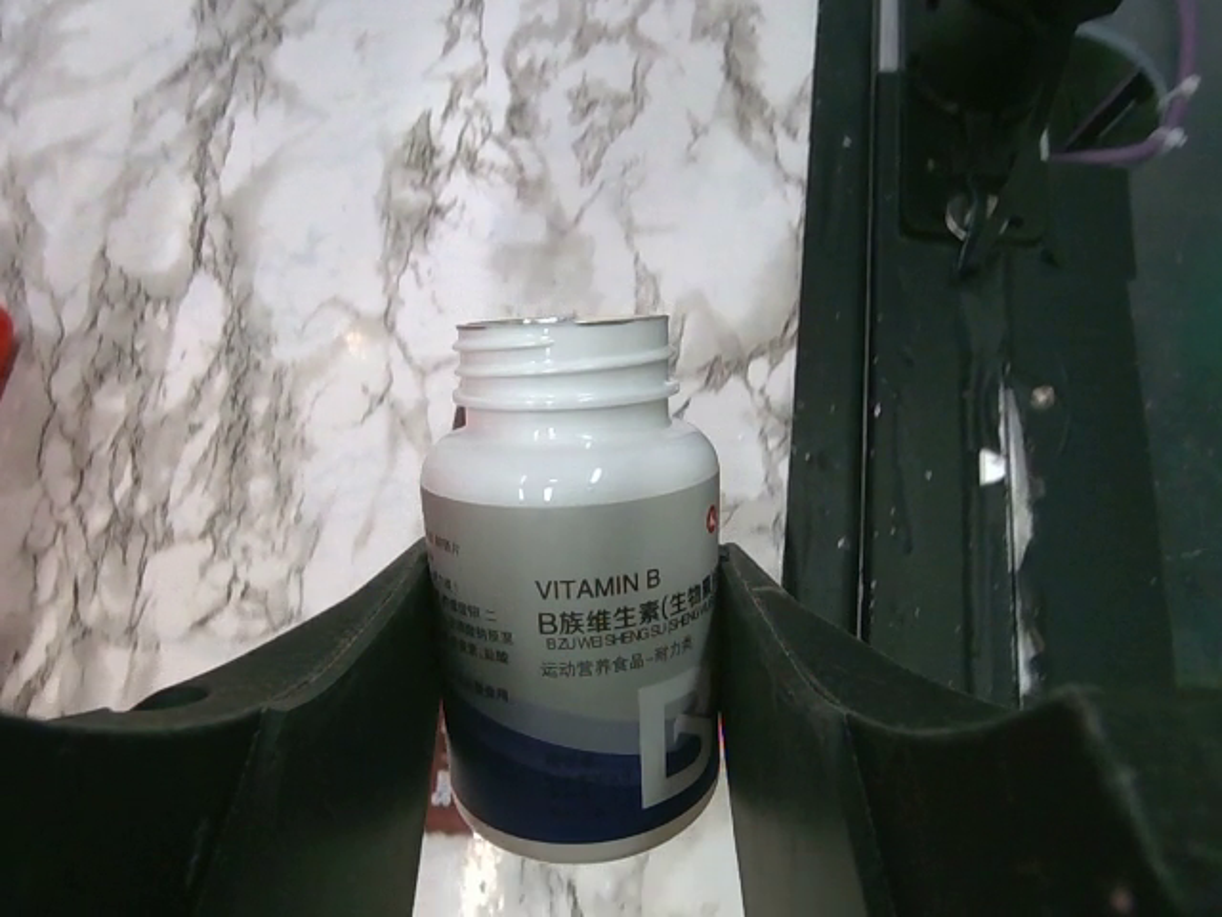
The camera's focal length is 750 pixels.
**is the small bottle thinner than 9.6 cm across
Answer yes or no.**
Yes.

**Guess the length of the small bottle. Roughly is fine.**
8 cm.

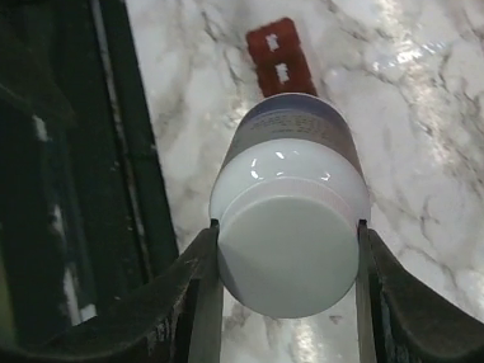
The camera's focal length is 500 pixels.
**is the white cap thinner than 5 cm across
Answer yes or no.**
Yes.

